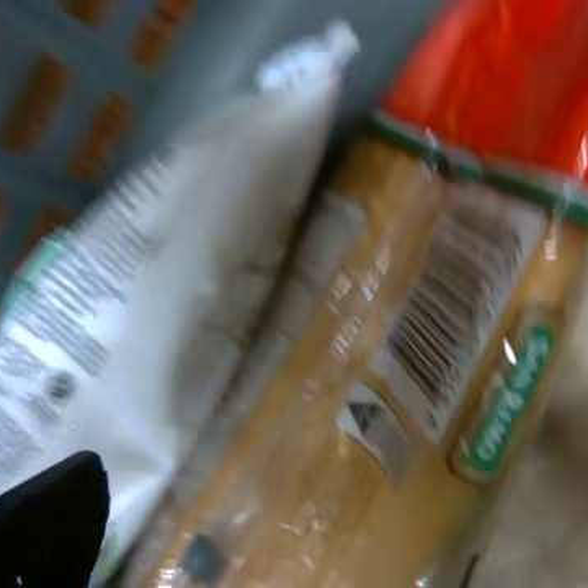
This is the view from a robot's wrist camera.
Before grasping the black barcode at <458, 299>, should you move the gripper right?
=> Yes
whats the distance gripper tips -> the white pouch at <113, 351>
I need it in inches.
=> The white pouch at <113, 351> is 2.6 inches away.
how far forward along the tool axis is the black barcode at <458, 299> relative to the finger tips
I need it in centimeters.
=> 2.4 centimeters in the pointing direction.
